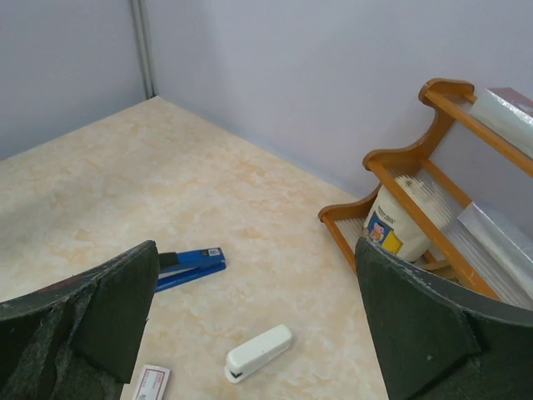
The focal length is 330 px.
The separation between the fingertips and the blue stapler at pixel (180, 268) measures 41.8 centimetres.
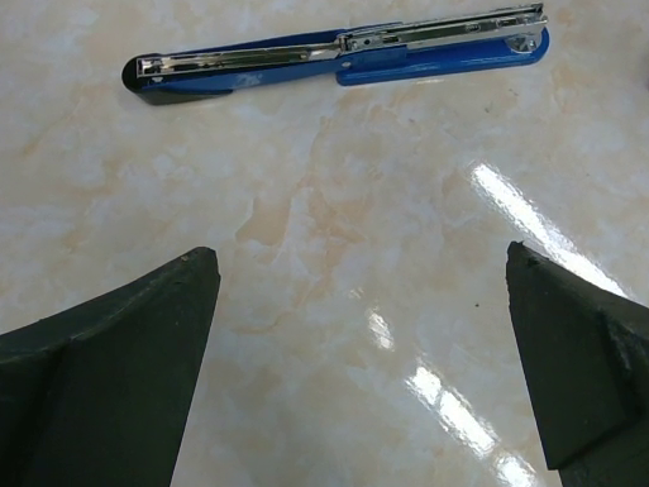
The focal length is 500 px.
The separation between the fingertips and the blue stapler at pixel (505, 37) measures 24.6 centimetres.
